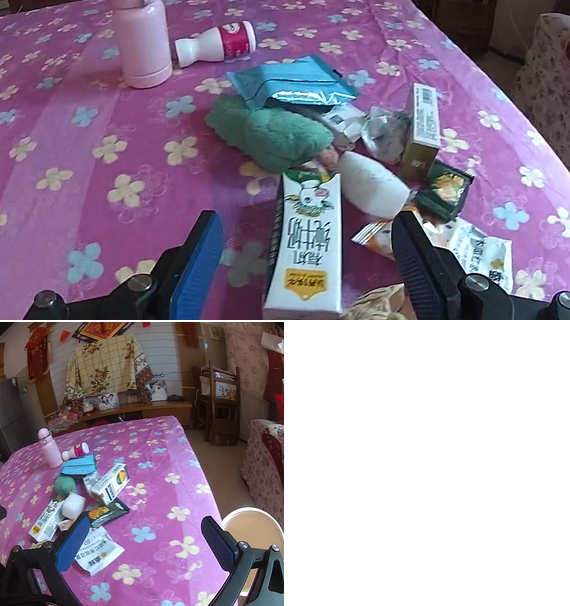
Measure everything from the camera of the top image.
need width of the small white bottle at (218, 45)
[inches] 1.9 inches
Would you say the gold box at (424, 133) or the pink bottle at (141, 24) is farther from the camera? the pink bottle
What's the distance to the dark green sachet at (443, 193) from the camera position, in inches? 10.4 inches
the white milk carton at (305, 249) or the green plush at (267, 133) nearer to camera the white milk carton
